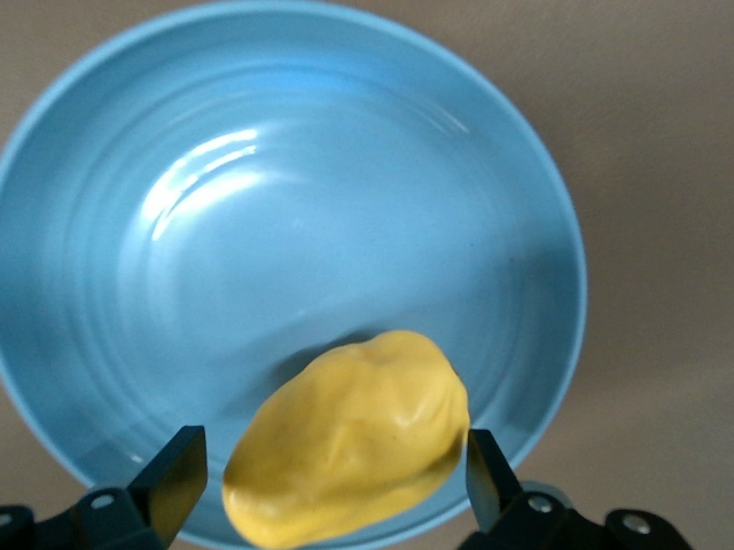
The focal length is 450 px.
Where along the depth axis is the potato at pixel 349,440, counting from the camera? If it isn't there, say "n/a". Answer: 13.2 cm
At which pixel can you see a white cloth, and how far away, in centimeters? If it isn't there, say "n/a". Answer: n/a
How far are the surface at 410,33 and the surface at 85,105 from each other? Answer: 9.9 cm
